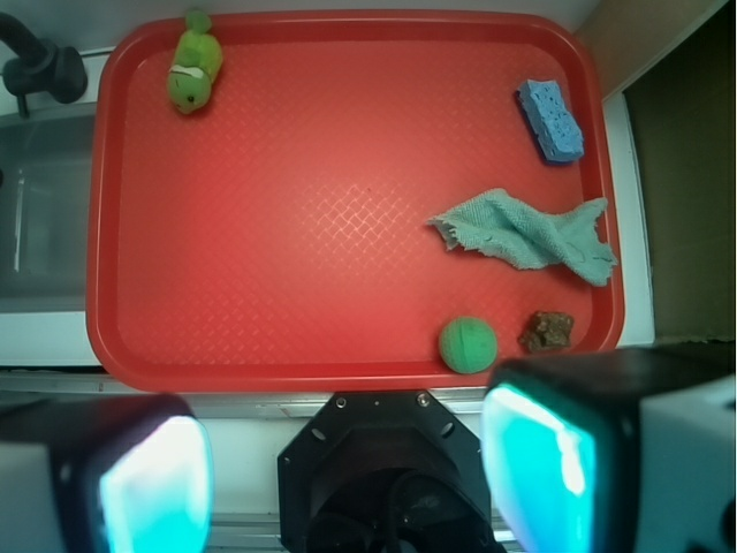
What's the range from the camera to the point at (166, 190), in mm? Roughly is fine.

294 millimetres.

Measure the point at (166, 190) to the point at (402, 239), straight line. Answer in mm. Roughly is fine.

189 millimetres.

Camera-to-point at (402, 239) range, in mm? Roughly is fine.

295 millimetres.

How far away does the point at (565, 256) sit from the point where this was shot, in mm? Roughly is fine.

268 millimetres.

